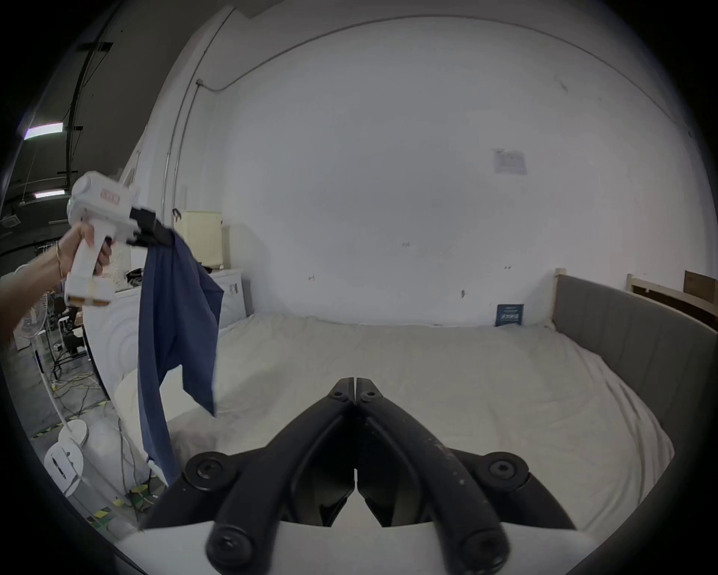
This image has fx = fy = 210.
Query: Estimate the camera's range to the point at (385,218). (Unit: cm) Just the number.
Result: 121.4
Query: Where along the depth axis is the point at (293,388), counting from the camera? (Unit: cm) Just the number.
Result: 61.3
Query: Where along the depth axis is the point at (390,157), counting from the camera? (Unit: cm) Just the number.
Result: 113.3
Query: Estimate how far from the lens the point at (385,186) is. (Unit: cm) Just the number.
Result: 117.7
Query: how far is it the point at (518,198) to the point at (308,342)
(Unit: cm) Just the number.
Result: 140.2
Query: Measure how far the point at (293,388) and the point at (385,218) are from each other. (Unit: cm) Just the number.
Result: 101.8
